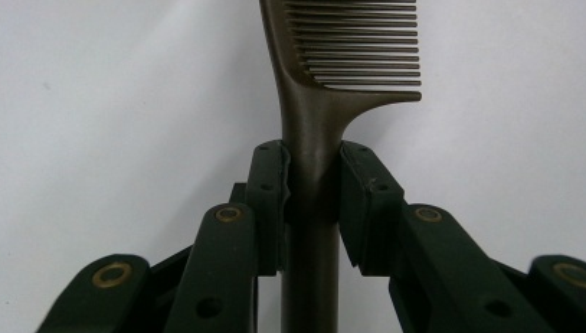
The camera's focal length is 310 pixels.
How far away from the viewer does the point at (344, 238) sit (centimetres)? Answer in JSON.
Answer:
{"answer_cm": 9.1}
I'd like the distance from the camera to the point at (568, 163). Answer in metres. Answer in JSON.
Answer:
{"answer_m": 0.138}
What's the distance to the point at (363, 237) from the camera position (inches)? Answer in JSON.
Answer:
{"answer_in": 3.0}
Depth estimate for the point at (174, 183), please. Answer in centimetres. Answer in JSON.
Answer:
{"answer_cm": 13.0}
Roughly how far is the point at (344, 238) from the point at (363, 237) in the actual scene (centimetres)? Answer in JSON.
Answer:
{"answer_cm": 1.5}
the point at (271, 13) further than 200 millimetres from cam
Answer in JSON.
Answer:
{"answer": false}
